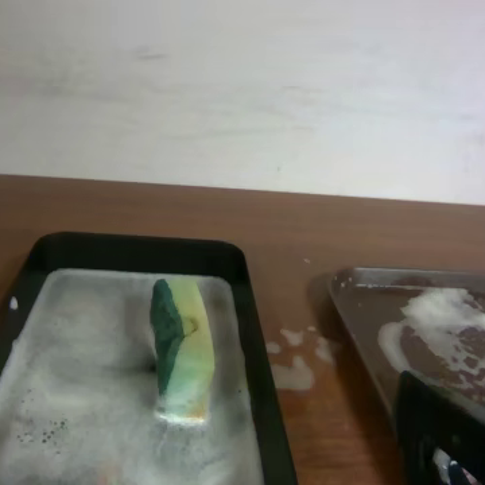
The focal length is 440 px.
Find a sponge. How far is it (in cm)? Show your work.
Location: (178, 317)
Endpoints: (176, 277), (190, 421)
Size in pixels = sqrt((190 - 176)^2 + (421 - 277)^2) = 145 px
True size ≈ 10.3 cm
Distance from the camera = focal length * true size / size in pixels = 440 * 10.3 / 145 = 31.3 cm
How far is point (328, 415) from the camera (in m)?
0.30
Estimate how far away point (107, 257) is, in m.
0.42
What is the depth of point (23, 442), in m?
0.26
